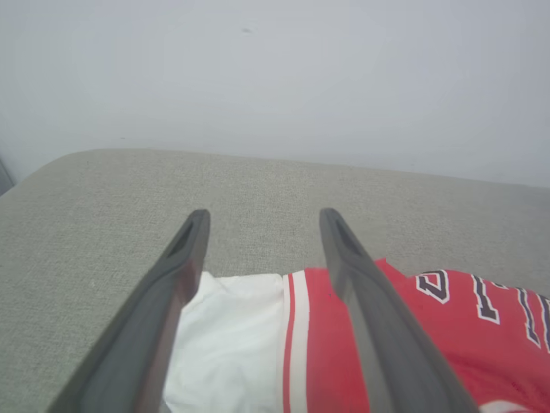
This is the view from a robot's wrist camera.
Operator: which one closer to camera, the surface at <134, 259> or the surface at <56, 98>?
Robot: The surface at <134, 259>
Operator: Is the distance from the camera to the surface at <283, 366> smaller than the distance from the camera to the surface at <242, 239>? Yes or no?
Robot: Yes
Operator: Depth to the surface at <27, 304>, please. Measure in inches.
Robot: 8.7 in
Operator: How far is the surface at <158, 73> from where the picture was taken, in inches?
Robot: 20.4 in
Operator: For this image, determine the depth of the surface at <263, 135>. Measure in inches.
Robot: 22.9 in
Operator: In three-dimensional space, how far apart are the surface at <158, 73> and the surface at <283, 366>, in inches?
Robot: 21.4 in
